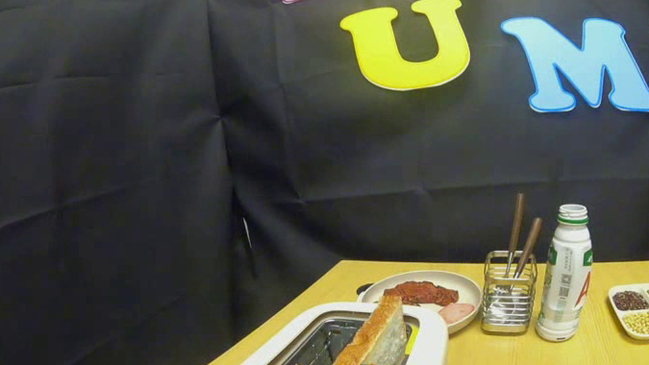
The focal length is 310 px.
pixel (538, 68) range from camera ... 0.579 meters
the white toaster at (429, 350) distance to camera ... 0.145 meters
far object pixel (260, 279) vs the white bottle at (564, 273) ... Pixel (260, 279)
